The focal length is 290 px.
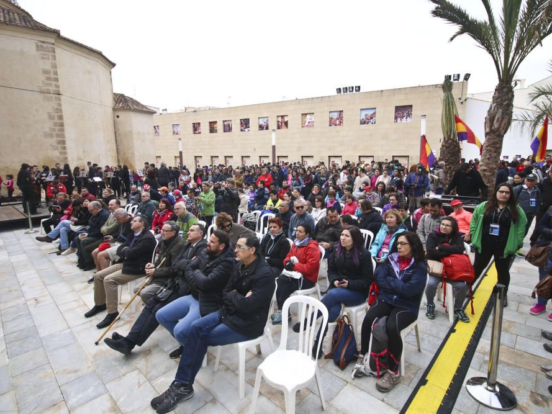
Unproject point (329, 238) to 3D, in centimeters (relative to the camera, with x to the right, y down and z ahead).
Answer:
(94, 55, 509)

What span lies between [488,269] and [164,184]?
39.7 ft

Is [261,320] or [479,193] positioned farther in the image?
[479,193]

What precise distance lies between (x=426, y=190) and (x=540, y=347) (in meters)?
5.74

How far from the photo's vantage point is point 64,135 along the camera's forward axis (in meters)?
15.7

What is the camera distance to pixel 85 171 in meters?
17.2

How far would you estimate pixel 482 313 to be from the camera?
4072mm

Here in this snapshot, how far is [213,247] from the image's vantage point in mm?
3425

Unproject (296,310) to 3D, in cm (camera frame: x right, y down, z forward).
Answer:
(31, 156, 435)

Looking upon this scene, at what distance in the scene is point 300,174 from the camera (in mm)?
14133

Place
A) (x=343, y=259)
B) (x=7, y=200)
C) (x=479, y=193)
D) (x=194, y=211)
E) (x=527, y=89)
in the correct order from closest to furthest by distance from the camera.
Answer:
(x=343, y=259) < (x=479, y=193) < (x=194, y=211) < (x=7, y=200) < (x=527, y=89)

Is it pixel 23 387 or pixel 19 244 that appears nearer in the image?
pixel 23 387

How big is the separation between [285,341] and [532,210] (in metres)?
5.98

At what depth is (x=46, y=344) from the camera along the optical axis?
12.2 ft

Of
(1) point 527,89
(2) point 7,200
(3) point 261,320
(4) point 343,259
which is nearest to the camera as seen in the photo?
(3) point 261,320

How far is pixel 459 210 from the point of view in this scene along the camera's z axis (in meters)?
5.10

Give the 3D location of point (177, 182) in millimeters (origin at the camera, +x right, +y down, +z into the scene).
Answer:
(-5756, -1448, 16710)

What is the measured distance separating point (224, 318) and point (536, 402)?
296cm

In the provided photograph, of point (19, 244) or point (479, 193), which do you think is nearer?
point (479, 193)

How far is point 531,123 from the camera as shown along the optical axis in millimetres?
12734

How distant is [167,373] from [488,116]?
9.62m

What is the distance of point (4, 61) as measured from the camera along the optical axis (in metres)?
13.6

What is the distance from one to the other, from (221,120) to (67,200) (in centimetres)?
2152
